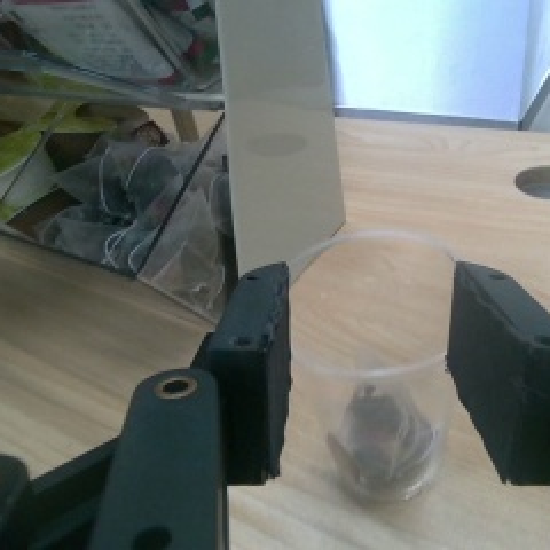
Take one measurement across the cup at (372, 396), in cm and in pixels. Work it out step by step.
Physical size: about 11.0 cm
Edges: (372, 232), (372, 500)
Size in the image = 500 - 232 = 268 px
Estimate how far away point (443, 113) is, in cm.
187.8
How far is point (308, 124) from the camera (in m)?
0.295
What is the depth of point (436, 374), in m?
0.146
